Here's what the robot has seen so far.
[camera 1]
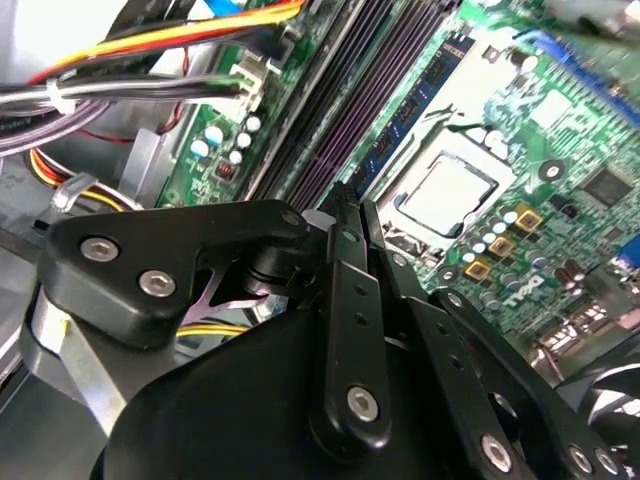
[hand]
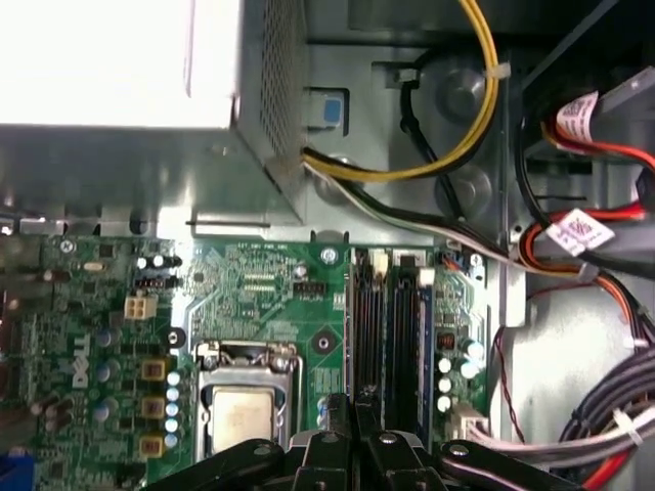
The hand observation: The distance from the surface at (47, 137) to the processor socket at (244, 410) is 158 millimetres.
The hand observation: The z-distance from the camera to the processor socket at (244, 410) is 195 millimetres.
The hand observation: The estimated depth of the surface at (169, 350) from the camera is 202 millimetres.
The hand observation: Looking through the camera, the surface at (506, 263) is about 206 millimetres away.
